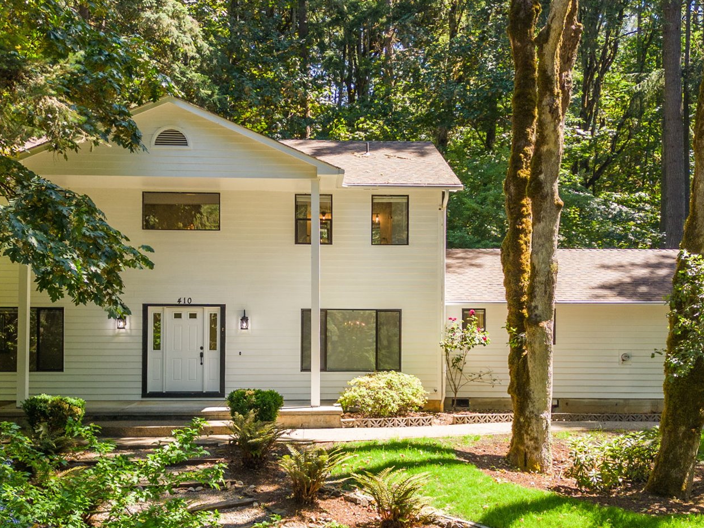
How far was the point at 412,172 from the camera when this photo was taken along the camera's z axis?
14.2m

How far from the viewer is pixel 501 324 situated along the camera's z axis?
14126 millimetres

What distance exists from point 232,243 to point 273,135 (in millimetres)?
9730

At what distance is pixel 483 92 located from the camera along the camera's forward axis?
2131cm

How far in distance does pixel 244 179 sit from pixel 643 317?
356 inches

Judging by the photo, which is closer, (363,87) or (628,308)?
(628,308)

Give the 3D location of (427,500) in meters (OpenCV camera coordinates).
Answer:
(0.81, 2.54, 7.06)

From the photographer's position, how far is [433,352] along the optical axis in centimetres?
1391

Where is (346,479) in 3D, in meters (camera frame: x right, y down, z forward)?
(-0.07, 2.71, 8.29)

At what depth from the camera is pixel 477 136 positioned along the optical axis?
955 inches

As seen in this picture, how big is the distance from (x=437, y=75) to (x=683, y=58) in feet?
37.8

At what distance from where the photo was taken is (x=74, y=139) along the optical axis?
30.1 ft

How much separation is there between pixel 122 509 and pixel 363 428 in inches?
291

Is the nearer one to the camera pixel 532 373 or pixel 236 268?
pixel 532 373

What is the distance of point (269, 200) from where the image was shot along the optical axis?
1380 cm

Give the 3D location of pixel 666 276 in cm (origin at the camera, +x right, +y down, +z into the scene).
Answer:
(729, 29, 1494)

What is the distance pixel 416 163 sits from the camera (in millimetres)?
14840

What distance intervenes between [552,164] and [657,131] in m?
18.1

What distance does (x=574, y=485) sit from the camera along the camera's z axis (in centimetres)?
847

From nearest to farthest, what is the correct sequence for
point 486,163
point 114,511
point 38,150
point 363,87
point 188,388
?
point 114,511 < point 38,150 < point 188,388 < point 486,163 < point 363,87

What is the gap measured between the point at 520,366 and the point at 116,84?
6.93m

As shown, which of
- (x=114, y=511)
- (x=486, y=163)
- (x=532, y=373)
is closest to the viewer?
(x=114, y=511)
